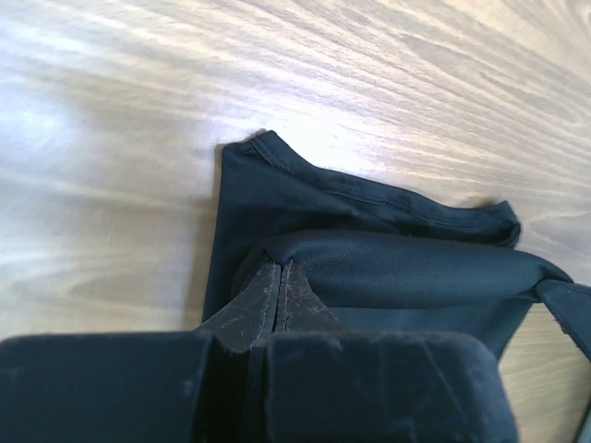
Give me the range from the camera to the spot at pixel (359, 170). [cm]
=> 22.6
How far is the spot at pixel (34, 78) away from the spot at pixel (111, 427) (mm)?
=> 166
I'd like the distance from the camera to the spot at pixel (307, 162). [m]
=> 0.206
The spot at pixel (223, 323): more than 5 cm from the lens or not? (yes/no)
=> yes
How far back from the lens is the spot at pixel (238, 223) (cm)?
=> 19.7
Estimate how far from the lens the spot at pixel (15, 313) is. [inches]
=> 6.4
